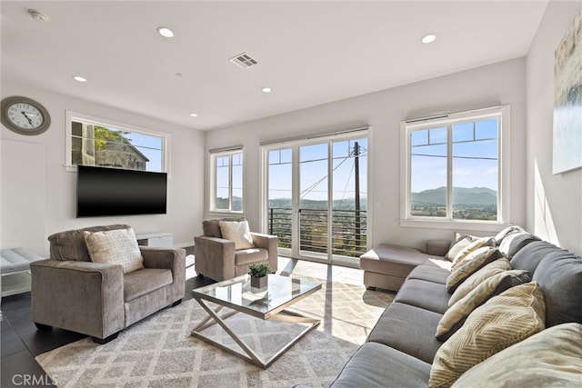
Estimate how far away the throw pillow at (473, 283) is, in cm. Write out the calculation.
Edges: (448, 302), (510, 264)
Physical size ≈ 42.8 cm
Size in pixels = √((510 - 448)² + (302 - 264)²) = 73 px
Focal length ≈ 260 px
Depth = focal length × physical size / size in pixels = 260 × 42.8 / 73 = 152.4 cm
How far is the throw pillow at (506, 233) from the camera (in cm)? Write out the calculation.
Edges: (494, 242), (521, 226)
Physical size ≈ 29.2 cm
Size in pixels = √((521 - 494)² + (242 - 226)²) = 31 px
Depth = focal length × physical size / size in pixels = 260 × 29.2 / 31 = 244.9 cm
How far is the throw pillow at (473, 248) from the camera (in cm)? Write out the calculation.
Edges: (452, 262), (493, 237)
Physical size ≈ 43.8 cm
Size in pixels = √((493 - 452)² + (262 - 237)²) = 48 px
Depth = focal length × physical size / size in pixels = 260 × 43.8 / 48 = 237.2 cm
